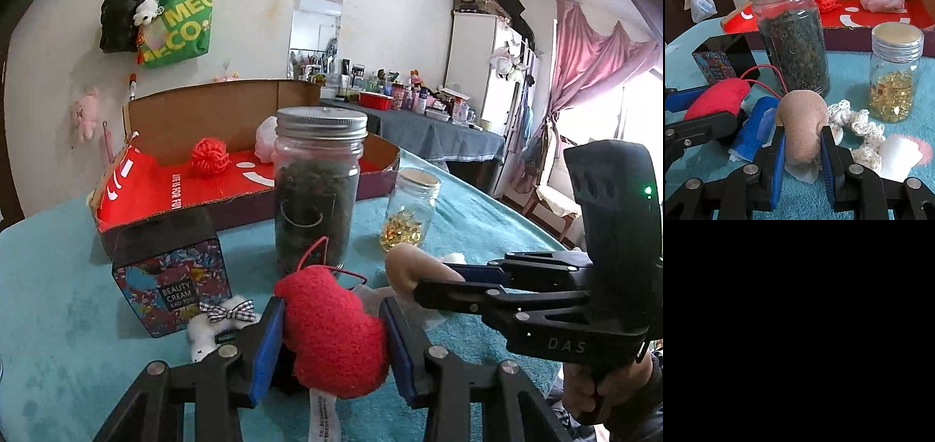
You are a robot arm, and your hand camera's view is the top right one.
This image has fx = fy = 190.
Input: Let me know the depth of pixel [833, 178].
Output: About 7.8 centimetres
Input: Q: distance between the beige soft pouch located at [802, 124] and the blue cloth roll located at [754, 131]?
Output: About 6.6 centimetres
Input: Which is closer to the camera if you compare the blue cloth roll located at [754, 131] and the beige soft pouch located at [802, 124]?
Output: The beige soft pouch
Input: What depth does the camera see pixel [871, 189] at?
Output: About 6.8 centimetres
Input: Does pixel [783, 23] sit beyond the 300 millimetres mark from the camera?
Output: No
